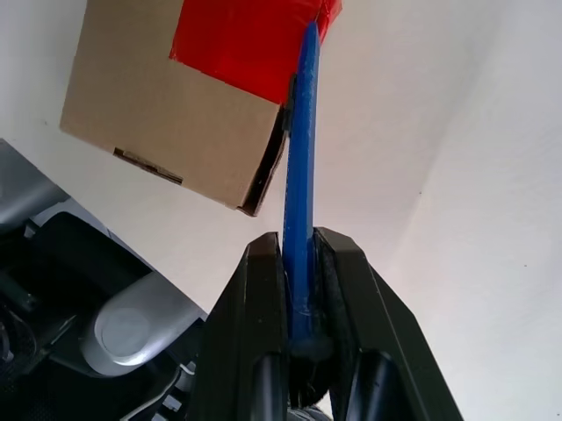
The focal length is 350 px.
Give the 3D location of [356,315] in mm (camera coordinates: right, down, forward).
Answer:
(15, 19, 61)

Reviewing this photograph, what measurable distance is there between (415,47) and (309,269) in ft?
0.50

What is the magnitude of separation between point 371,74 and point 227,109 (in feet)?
0.32

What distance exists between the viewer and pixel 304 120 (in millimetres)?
97

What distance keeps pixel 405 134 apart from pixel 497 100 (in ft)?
0.17

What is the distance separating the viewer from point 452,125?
0.19 metres

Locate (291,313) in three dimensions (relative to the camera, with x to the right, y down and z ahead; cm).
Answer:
(0.4, 2.1, 6.9)

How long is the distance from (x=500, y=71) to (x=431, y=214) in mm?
83

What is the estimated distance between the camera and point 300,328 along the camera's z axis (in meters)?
0.07

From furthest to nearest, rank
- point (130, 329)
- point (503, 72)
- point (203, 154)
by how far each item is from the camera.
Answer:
1. point (130, 329)
2. point (503, 72)
3. point (203, 154)

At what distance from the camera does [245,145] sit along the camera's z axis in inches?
4.94

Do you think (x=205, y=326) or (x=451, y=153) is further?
(x=451, y=153)

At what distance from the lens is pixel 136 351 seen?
396mm

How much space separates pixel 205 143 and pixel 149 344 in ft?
1.14

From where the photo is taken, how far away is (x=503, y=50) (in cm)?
17.4

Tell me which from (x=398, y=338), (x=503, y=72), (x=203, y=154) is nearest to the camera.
(x=398, y=338)

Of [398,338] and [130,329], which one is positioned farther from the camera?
[130,329]

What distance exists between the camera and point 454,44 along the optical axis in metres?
0.17

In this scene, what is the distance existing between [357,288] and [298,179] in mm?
35

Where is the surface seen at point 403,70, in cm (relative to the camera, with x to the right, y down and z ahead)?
(6.8, -7.4, 18.1)

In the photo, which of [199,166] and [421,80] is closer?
[199,166]

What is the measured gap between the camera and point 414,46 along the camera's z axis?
177mm

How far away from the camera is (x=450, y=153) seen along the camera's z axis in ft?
0.63
